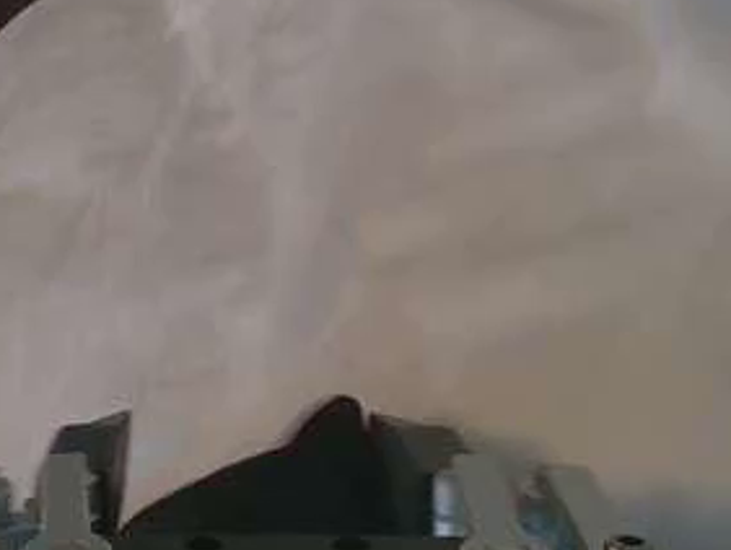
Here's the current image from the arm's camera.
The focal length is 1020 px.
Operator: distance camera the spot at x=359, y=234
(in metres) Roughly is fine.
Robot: 0.30m
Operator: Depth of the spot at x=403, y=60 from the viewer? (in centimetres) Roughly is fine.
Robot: 35cm
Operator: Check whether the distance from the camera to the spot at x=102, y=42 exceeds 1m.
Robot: No
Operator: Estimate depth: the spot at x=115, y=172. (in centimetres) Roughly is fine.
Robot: 48cm
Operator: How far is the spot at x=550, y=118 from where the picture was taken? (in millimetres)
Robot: 279mm
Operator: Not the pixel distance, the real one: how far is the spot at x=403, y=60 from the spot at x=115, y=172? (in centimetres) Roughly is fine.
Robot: 18cm
